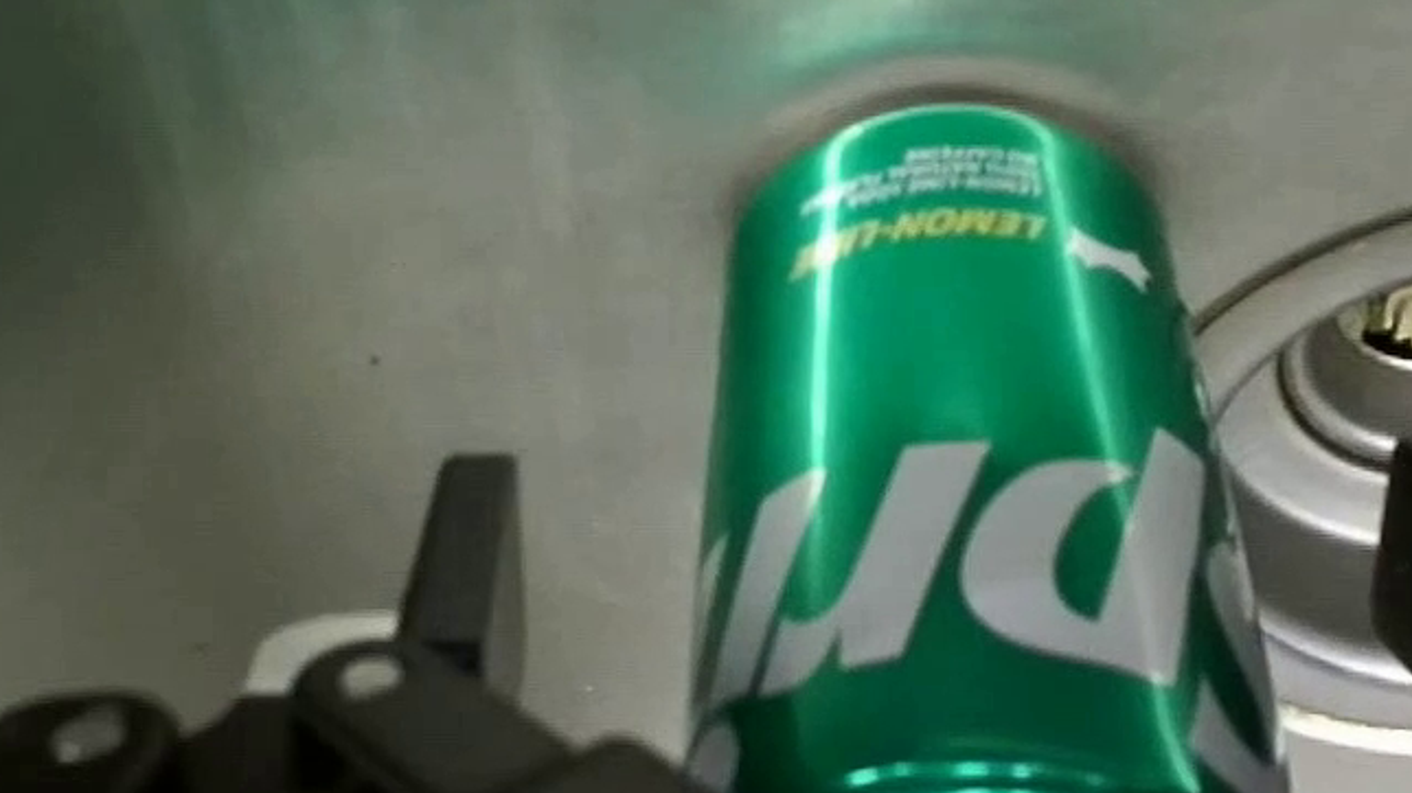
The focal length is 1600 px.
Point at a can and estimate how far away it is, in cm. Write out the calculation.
Pixel: (930, 358)
Endpoints: (703, 500), (1227, 468)
Apparent size = √((1227 − 703)² + (500 − 468)²) = 525 px
Real size ≈ 5.4 cm
Distance from the camera = focal length × real size ÷ apparent size = 1600 × 5.4 ÷ 525 = 16.5 cm
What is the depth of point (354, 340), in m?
0.22
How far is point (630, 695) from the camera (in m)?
0.28
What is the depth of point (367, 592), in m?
0.25
